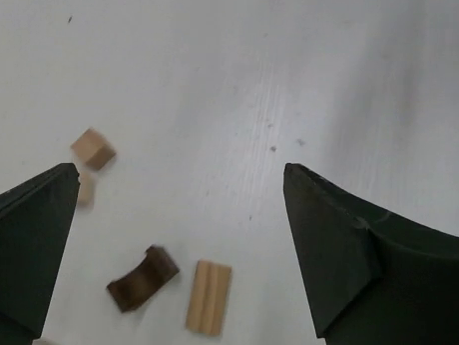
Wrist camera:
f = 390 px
Is the end effector positioned to the right of the cube @ <94, 149>? Return a boolean.
Answer: True
Should the gripper translate right or left in the image frame to increase separation from the arch block @ <143, 278>?
Answer: right
Which way do you shift the gripper sideways to narrow the gap between it and the grooved plank @ <209, 296>?
Answer: right
When the cube @ <94, 149> is moved to the grooved plank @ <209, 296>, is the motion up or down in the image?
Answer: down
With respect to the picture, does the cube @ <94, 149> head down or up to reach the arch block @ <143, 278>?
Answer: down
